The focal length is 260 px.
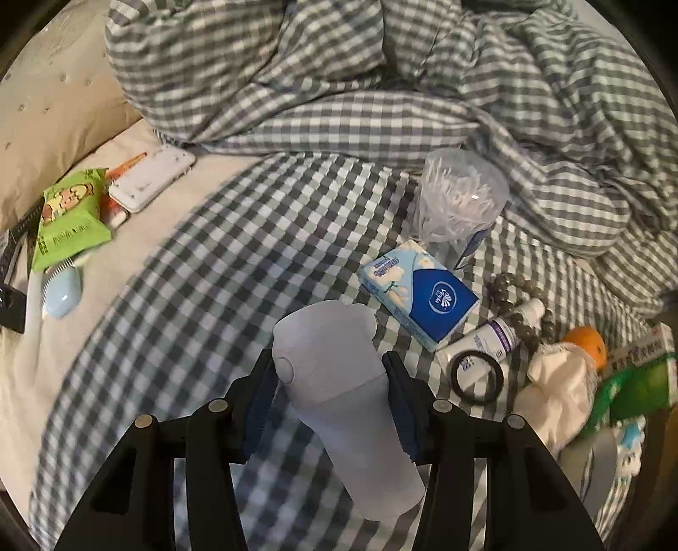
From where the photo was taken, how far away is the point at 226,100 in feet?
0.643

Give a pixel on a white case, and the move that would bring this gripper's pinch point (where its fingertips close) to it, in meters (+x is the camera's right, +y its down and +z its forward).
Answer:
[150, 176], offset (-0.204, -0.165, 0.095)

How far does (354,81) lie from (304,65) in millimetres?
65

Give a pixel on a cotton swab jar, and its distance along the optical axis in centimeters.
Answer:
(459, 196), 14.7 centimeters

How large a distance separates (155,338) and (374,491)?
0.504ft

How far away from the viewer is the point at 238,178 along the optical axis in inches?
8.73

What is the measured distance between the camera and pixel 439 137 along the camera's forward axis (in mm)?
203

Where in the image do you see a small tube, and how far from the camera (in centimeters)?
(492, 340), 16.0 centimeters

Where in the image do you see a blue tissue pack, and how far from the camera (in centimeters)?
(417, 292), 16.5 centimeters

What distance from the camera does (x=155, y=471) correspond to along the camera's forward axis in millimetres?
45

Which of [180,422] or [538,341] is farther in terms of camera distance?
[538,341]

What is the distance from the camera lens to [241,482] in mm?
110

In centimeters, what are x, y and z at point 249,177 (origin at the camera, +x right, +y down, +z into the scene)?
(-7.5, -10.6, 22.2)

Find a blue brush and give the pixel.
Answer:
[61,290]

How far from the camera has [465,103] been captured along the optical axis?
19.0cm

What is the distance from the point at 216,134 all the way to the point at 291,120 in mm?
84

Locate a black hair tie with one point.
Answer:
(475, 377)

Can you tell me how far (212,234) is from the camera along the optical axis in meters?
0.188

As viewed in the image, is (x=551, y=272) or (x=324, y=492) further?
(x=551, y=272)

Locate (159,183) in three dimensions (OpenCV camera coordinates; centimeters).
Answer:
(-18.8, -11.8, 22.9)

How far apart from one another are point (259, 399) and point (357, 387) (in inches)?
1.39

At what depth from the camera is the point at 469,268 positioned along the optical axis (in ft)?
0.659

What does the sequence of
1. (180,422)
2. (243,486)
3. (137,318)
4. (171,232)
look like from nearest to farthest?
1. (180,422)
2. (243,486)
3. (137,318)
4. (171,232)
